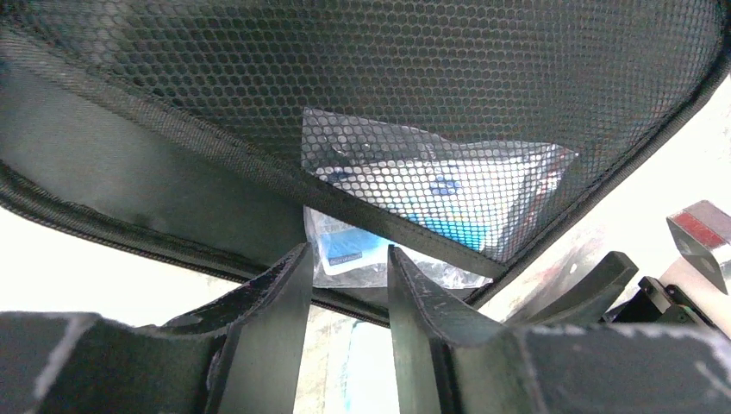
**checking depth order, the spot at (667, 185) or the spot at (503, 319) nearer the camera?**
The spot at (503, 319)

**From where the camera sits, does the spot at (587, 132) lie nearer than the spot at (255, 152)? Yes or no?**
No

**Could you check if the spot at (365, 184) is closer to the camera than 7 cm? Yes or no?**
No

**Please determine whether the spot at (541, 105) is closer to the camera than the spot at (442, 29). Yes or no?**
No

